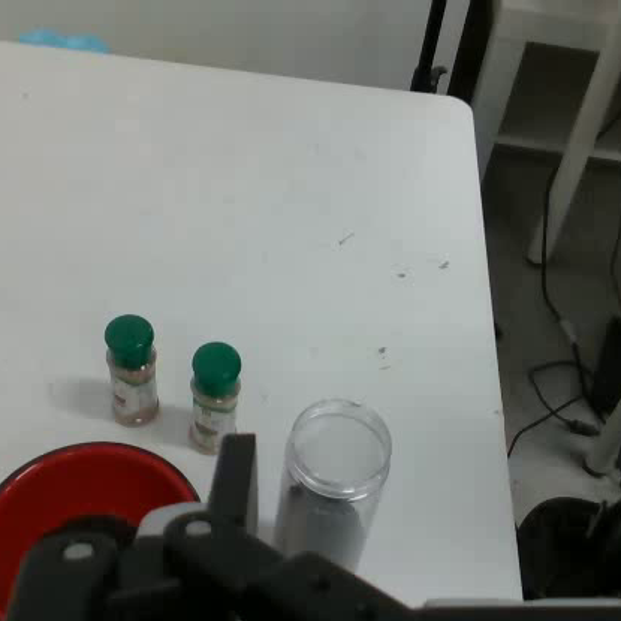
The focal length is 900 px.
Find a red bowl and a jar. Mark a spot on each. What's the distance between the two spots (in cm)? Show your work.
Red bowl: pixel (99, 485), depth ≈ 67.3 cm
Jar: pixel (129, 335), depth ≈ 67.4 cm
Gap in the image plane ≈ 11.3 cm
Depth gap = 67.4 - 67.3 = 0.1 cm
Straight-line distance = √(gap in the image plane² + depth gap²) = √(11.3² + 0.1²) = 11.3 cm
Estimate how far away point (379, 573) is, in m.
0.69
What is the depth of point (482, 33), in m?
1.57
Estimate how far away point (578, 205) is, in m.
1.80
